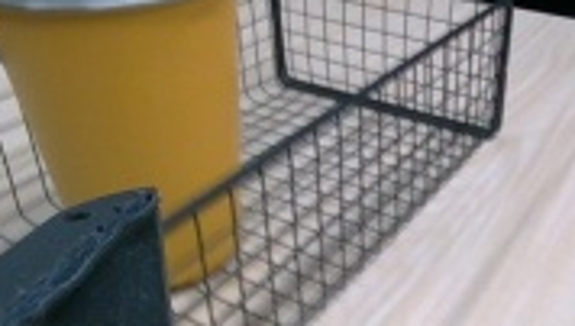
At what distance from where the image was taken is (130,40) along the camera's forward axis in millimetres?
214

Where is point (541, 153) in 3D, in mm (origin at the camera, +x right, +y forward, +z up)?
(131, 348, 5)

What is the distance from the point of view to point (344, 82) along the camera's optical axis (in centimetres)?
44.4

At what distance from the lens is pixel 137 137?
23.2cm

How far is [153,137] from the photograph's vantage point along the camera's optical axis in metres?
0.23

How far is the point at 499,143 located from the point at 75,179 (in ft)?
0.70

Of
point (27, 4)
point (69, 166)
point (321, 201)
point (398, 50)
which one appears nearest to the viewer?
point (27, 4)

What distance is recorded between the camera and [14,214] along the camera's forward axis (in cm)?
33.8

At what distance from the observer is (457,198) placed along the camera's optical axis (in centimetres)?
31.8

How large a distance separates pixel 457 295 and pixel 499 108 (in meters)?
0.13

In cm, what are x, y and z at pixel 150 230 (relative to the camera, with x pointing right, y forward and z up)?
(-1.5, 8.7, -0.8)

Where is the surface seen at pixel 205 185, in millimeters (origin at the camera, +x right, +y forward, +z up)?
(-27, 255, -8)

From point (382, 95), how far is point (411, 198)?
0.373 feet

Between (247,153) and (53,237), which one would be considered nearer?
(53,237)

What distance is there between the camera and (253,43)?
0.51 m

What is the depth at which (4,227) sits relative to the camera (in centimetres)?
32.7

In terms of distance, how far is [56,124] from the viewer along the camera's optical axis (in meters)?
0.23

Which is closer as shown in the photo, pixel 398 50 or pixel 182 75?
pixel 182 75

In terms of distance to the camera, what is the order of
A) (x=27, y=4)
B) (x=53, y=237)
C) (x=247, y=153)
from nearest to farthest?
(x=53, y=237), (x=27, y=4), (x=247, y=153)

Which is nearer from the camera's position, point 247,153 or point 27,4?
point 27,4

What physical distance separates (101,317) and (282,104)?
0.34m

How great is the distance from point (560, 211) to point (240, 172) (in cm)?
17.3

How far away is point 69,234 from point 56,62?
0.483 feet
